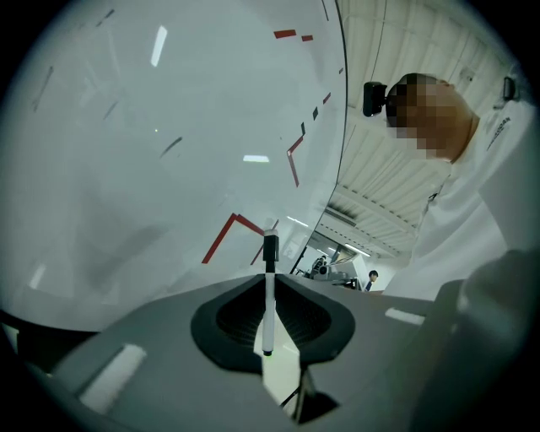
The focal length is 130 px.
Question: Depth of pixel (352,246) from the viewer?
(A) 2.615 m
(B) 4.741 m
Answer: (B) 4.741 m

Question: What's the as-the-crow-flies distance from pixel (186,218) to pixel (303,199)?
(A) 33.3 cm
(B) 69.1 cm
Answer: (A) 33.3 cm

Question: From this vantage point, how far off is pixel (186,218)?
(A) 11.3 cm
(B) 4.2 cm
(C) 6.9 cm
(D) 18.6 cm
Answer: (A) 11.3 cm

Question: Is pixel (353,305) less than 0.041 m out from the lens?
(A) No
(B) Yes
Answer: (A) No

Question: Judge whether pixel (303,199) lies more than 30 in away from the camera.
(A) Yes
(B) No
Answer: (B) No

